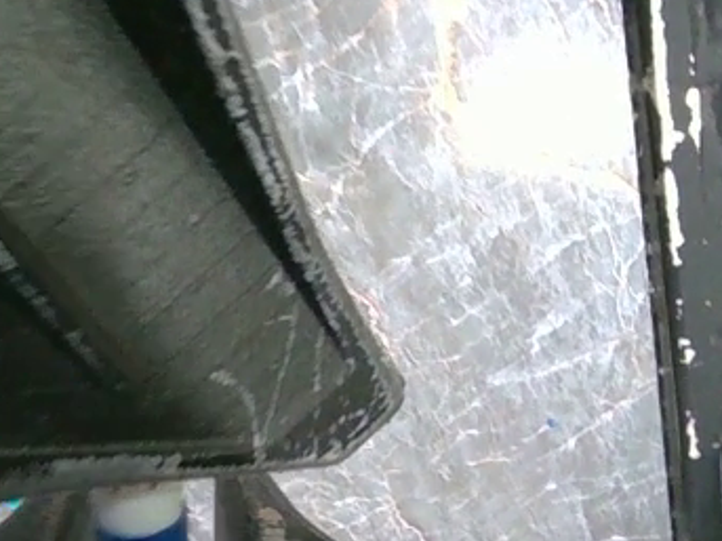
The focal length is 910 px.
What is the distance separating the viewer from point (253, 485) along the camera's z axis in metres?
0.11

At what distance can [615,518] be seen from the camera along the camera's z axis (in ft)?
1.09

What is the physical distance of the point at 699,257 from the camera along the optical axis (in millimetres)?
299

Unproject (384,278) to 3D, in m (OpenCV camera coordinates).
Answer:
(0.006, 0.003, 0.298)

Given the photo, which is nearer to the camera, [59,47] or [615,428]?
[59,47]

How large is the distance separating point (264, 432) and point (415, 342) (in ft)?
0.69

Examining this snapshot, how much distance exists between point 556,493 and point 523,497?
0.01m

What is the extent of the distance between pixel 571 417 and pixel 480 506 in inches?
1.75

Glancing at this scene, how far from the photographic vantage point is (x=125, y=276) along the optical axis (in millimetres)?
80

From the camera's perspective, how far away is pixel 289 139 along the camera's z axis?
0.922 feet

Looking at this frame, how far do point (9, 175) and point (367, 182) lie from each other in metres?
0.22

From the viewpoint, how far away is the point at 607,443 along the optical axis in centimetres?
32.1

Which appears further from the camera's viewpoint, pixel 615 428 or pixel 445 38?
pixel 615 428

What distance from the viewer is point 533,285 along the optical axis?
0.986 feet

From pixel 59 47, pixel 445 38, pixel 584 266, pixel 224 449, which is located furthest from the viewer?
pixel 584 266

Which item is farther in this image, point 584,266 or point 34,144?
point 584,266

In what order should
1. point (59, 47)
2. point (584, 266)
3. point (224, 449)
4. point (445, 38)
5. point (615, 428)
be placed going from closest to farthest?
point (59, 47) → point (224, 449) → point (445, 38) → point (584, 266) → point (615, 428)

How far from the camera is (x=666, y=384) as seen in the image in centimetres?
31.4

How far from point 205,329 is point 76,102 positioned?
1.04 inches

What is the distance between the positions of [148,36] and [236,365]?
3.5cm

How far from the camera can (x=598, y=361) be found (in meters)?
0.31

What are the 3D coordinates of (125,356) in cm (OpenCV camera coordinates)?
(-2.2, 0.8, 8.3)

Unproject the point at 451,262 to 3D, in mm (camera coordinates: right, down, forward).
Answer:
(26, -2, 297)
